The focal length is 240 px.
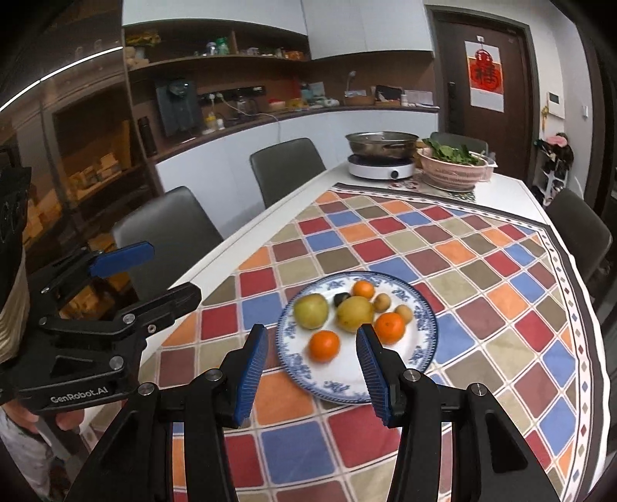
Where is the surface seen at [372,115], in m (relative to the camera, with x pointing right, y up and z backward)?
(0.483, 1.207, -1.587)

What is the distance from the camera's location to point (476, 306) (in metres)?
0.303

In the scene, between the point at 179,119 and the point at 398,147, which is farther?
the point at 179,119

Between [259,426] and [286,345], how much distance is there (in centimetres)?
11.3

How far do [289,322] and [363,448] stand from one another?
19.7cm

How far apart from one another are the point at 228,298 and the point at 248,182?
0.962m

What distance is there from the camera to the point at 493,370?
0.715ft

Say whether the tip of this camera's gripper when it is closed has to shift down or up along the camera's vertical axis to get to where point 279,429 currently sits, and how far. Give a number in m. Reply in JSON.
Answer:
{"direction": "down", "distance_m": 0.145}

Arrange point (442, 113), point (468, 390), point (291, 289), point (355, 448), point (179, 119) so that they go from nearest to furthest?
point (468, 390) < point (355, 448) < point (291, 289) < point (179, 119) < point (442, 113)

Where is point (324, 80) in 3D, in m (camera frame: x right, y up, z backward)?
(0.116, 1.783, -1.770)

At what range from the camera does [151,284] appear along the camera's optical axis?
703 mm

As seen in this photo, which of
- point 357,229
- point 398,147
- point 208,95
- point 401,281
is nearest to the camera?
point 401,281

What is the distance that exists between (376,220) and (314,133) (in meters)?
1.370

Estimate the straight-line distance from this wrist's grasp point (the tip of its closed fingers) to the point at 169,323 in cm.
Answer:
8.2

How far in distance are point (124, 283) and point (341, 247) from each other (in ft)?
3.255

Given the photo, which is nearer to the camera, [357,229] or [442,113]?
[357,229]

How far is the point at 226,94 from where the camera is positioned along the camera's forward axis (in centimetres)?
125.0

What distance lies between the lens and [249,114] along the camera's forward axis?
132.6cm

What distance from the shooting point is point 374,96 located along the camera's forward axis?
1621 mm

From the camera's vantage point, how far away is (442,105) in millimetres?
1448

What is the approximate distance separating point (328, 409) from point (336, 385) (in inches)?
1.17

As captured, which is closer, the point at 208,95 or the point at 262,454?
the point at 262,454

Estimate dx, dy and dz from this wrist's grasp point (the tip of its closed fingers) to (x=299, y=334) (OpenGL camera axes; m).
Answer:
(-0.019, -0.057, -0.185)

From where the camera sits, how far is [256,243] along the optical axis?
532mm

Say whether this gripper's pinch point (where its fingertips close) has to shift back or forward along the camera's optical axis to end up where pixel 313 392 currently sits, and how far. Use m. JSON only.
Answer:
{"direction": "forward", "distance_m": 0.110}

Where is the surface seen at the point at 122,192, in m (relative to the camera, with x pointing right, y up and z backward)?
(-0.990, 0.385, -0.909)

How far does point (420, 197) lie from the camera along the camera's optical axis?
61.9 cm
